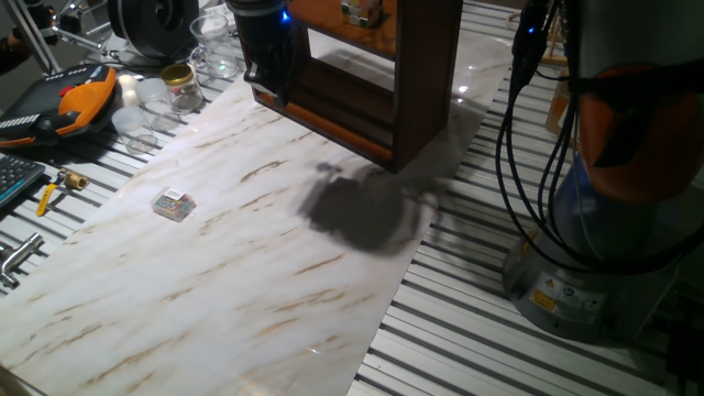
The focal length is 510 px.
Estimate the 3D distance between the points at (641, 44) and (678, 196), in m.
0.155
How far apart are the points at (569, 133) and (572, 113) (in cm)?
2.5
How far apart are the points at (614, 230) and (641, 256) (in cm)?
5.2
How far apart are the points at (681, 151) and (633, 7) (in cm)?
14.1
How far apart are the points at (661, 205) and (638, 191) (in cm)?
2.8
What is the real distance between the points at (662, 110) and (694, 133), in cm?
3.9
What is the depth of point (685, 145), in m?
0.472
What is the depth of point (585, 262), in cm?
67.1
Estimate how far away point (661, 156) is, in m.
0.478
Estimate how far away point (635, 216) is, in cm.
52.5
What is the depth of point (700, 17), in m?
0.437
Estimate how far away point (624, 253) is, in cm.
65.2
